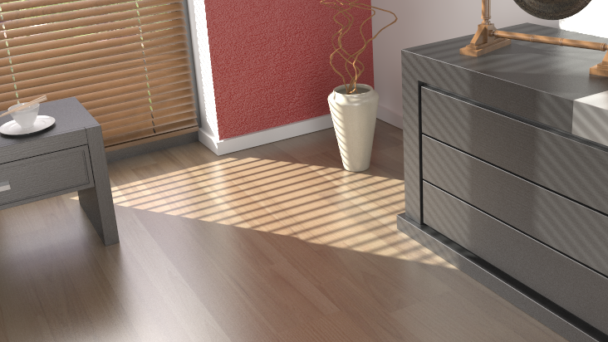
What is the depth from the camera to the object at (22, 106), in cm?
239.4
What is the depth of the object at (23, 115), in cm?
239.9
